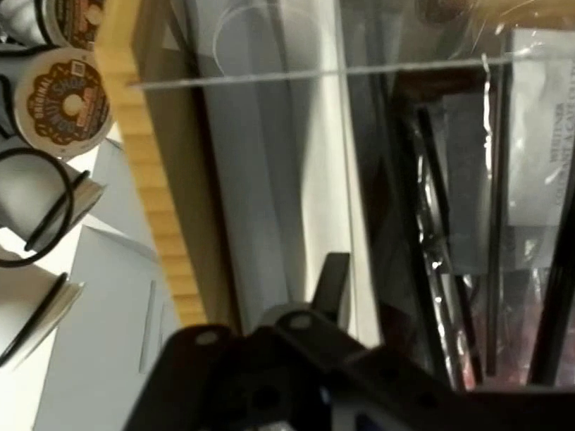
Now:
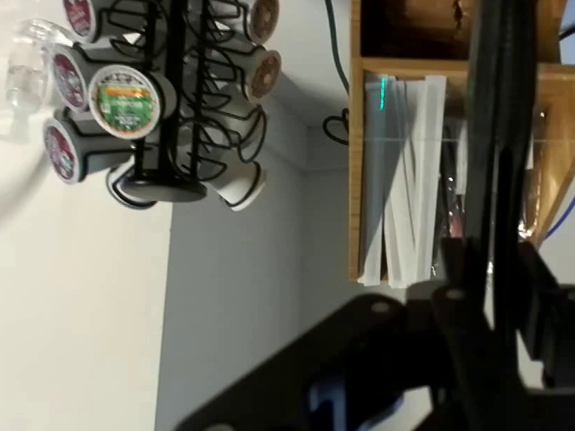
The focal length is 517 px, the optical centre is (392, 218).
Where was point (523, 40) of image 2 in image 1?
moved
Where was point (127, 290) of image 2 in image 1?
out of view
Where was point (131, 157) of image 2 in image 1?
out of view
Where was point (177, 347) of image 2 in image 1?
out of view
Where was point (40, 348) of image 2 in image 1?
out of view
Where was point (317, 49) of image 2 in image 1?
hidden
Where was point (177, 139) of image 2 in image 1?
out of view
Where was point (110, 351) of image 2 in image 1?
out of view
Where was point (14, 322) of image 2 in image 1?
out of view
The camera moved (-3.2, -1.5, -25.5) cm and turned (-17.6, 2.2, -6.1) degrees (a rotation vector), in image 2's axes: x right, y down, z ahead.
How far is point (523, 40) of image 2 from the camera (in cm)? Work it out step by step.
Match in image 1: it moved, so can't triangulate
Depth by eye ≈ 13.3 cm
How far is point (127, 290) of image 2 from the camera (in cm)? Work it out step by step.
Match in image 1: out of view, so can't triangulate
Depth by eye ≈ 73.9 cm
